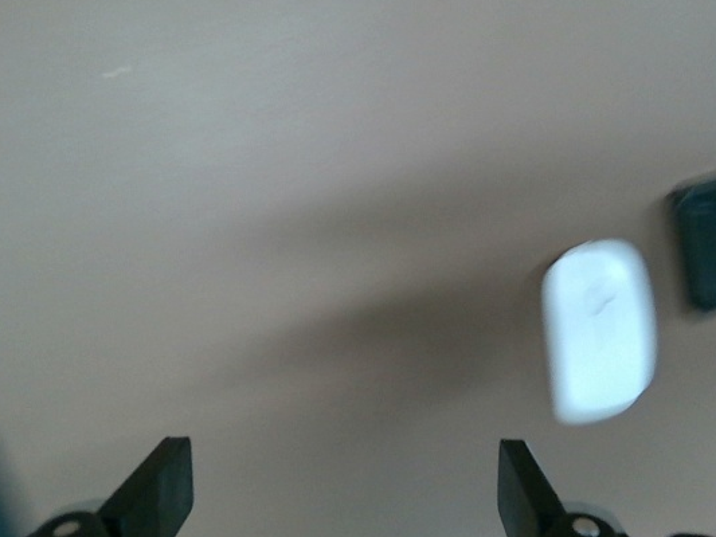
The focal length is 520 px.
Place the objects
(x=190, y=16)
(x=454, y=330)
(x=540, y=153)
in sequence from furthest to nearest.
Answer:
(x=454, y=330) → (x=540, y=153) → (x=190, y=16)

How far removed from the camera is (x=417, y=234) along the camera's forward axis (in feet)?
1.019

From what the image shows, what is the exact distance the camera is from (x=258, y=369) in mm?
326

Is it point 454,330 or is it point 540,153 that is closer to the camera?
point 540,153

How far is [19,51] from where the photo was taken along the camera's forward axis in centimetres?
27.7

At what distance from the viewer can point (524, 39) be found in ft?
0.942

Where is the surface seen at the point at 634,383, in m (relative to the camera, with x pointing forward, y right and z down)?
(0.323, 0.176, 0.073)

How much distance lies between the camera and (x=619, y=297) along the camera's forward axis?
1.011 feet

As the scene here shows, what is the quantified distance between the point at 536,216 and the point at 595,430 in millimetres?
155

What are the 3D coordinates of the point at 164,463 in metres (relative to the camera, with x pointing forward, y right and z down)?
(0.136, -0.049, 0.050)

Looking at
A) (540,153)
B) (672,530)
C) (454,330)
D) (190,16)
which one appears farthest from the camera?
(672,530)

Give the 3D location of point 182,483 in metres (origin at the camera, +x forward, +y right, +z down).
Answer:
(0.148, -0.049, 0.060)

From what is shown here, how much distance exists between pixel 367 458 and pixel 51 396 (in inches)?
7.81

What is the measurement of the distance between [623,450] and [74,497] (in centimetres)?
36.4

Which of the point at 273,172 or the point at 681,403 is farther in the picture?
the point at 681,403

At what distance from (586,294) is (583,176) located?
2.81 inches

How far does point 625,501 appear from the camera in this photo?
0.362 m

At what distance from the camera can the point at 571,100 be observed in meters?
0.296

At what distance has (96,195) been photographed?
0.972ft

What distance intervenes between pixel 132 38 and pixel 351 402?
0.803ft

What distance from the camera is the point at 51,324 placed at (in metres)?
0.312

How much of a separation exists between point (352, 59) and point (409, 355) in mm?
179
